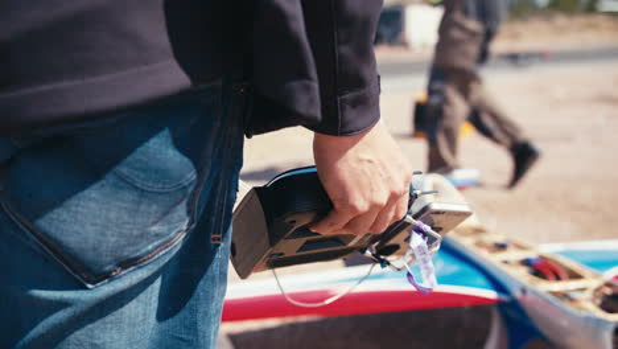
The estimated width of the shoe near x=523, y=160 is 12 centimeters.
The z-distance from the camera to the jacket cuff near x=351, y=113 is 129 centimeters.
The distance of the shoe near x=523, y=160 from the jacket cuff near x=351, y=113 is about 351 centimeters.
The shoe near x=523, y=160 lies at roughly 465 centimeters from the camera.
